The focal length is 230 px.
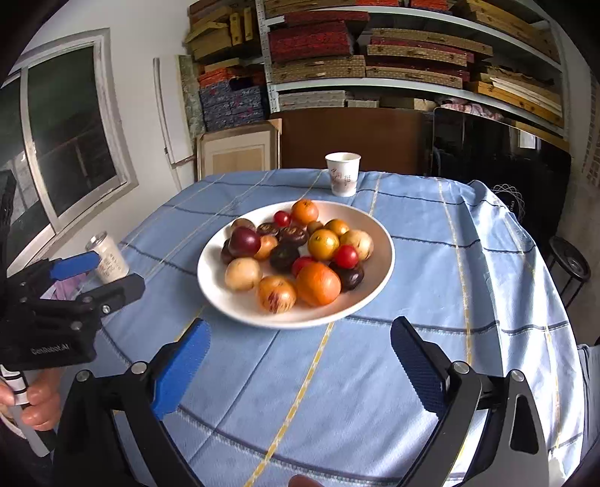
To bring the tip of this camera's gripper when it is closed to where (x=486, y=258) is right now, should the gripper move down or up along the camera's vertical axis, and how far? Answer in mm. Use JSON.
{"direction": "up", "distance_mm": 32}

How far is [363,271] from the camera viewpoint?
0.265m

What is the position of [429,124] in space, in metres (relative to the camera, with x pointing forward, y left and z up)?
(0.925, -0.663, 0.682)

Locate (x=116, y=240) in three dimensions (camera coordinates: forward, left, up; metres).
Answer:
(1.043, 1.094, 0.091)

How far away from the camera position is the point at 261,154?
1.297 metres

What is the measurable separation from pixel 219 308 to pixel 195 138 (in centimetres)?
166.2

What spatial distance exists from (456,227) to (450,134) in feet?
2.808

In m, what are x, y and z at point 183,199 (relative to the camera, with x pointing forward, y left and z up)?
(0.570, 0.330, 0.158)

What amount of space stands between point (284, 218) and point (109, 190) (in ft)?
4.433

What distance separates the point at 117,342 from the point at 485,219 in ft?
2.160

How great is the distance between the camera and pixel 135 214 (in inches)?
45.39

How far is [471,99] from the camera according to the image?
2.485 ft

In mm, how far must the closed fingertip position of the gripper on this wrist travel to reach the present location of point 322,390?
104

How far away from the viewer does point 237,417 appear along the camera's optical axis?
16.6 centimetres

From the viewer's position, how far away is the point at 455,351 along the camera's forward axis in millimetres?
186

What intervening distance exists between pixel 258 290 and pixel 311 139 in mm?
1213

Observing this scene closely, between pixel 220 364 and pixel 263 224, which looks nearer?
pixel 220 364

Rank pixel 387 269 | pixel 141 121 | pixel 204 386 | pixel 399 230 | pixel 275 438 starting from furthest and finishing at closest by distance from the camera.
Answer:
pixel 141 121
pixel 399 230
pixel 387 269
pixel 204 386
pixel 275 438

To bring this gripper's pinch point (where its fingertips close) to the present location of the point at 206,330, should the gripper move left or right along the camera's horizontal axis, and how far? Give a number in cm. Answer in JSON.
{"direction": "left", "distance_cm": 4.9}

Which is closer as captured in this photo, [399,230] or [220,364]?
[220,364]

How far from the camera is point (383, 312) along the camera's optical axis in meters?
0.244

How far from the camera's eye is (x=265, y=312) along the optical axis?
0.803 ft

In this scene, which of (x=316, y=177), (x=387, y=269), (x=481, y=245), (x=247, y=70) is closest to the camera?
(x=387, y=269)

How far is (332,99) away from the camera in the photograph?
1.092 m

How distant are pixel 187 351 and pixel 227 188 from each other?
1.900ft

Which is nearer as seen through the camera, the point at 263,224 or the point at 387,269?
the point at 387,269

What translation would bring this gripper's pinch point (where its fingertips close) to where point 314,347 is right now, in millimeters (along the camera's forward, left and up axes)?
(92, -12, -56)
